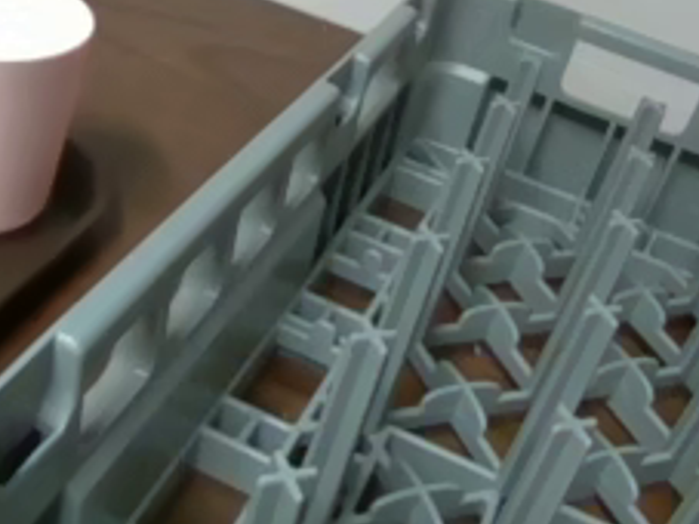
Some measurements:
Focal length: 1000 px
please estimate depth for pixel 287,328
36.3 cm
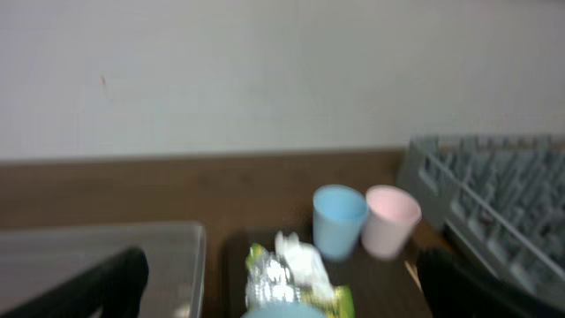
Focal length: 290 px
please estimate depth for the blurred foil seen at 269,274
35.3 cm
